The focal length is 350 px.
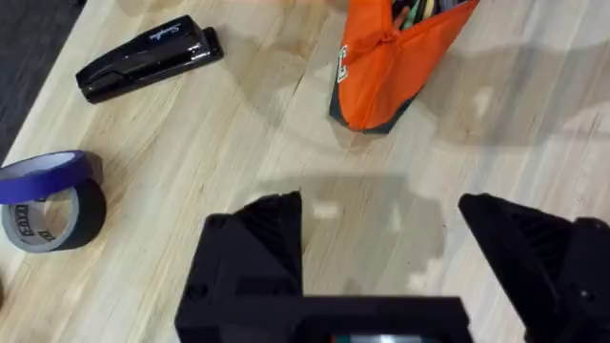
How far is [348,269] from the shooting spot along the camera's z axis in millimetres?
400

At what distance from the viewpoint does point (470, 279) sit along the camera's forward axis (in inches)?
15.28

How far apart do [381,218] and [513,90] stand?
0.217 meters

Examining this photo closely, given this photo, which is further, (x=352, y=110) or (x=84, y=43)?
(x=84, y=43)

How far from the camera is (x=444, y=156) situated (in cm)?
40.7

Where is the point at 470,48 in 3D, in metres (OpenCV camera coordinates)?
(0.203, -0.154, 0.419)

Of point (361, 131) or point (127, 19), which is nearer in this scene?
point (361, 131)

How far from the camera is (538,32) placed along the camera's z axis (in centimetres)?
41.5

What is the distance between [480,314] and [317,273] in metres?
0.184

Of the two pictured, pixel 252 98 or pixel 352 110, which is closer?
pixel 352 110

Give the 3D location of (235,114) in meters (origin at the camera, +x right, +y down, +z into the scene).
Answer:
(-0.083, -0.075, 0.434)

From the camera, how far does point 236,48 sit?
0.444 m

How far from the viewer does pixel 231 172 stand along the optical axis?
0.425 m

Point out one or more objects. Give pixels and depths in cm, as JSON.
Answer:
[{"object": "bag", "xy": [391, 57], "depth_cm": 33.4}]

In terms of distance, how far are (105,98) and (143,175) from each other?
11.4 centimetres

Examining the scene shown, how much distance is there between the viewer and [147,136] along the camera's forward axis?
0.440 metres

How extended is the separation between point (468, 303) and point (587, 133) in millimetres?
237

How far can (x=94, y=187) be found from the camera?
423 mm
